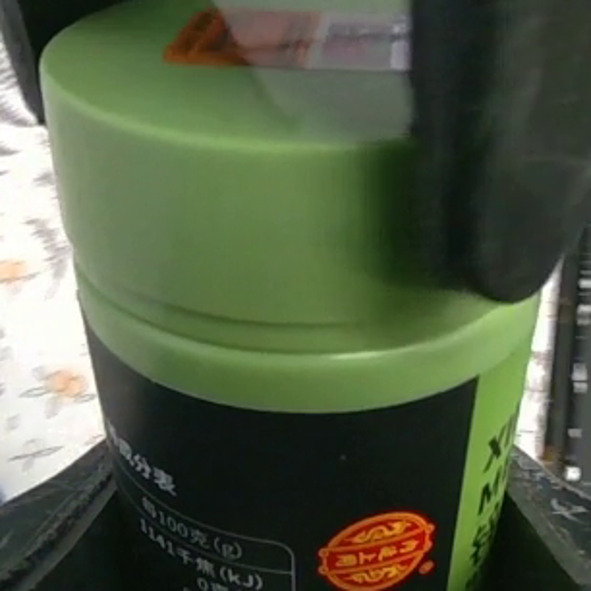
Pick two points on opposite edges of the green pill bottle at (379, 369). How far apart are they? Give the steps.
Physical span ~ 4.3 cm
Opposite edges: (107, 422), (530, 341)
Span in the image = sqrt((530 - 107)**2 + (422 - 341)**2) = 431 px
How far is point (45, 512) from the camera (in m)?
0.096
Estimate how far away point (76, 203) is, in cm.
7.2
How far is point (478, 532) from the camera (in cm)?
9.5
